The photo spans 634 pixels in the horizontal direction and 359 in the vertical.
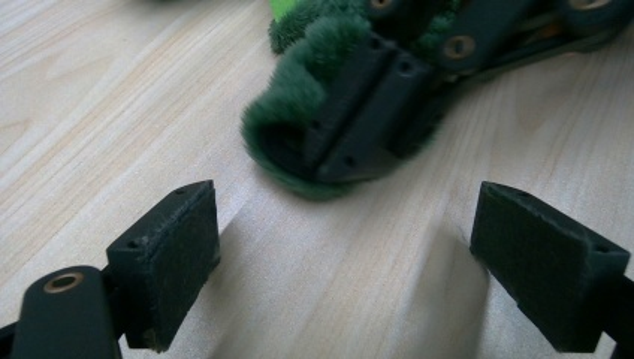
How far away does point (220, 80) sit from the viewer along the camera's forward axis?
0.136 metres

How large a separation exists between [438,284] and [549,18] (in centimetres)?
7.3

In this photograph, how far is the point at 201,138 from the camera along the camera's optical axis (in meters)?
0.123

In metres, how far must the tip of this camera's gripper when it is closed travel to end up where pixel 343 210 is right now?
0.005

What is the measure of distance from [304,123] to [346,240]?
0.129ft

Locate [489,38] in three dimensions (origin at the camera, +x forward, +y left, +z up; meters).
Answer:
(0.066, -0.035, 0.029)

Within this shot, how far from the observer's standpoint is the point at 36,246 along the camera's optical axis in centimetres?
10.3

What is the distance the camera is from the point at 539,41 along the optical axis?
70mm

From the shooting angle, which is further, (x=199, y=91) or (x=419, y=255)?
(x=199, y=91)

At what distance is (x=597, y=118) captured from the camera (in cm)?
12.7

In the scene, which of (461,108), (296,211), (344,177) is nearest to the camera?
(344,177)

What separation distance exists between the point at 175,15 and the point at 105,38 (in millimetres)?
33

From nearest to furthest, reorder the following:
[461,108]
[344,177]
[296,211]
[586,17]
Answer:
1. [586,17]
2. [344,177]
3. [296,211]
4. [461,108]

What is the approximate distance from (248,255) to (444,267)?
6.1cm

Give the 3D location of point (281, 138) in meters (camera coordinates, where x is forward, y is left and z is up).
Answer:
(0.100, 0.011, 0.013)

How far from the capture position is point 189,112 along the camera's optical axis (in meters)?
0.128

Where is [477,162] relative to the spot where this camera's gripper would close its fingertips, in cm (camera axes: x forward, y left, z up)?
(0.4, -4.9, 1.4)

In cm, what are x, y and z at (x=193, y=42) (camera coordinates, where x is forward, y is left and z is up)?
(14.7, 5.6, 6.3)

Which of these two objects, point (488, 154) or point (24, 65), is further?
point (24, 65)

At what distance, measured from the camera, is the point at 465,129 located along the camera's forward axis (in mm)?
125

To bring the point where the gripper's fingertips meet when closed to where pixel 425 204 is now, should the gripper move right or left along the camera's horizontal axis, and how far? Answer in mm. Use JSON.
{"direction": "right", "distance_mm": 27}

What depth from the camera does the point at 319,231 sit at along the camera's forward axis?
106 millimetres

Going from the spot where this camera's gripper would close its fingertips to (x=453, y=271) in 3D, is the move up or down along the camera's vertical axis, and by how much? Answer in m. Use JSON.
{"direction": "down", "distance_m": 0.021}

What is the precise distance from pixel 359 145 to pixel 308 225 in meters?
0.038

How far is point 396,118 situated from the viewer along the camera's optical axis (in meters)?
0.076

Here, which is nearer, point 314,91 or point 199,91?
point 314,91

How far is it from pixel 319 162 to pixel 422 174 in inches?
1.76
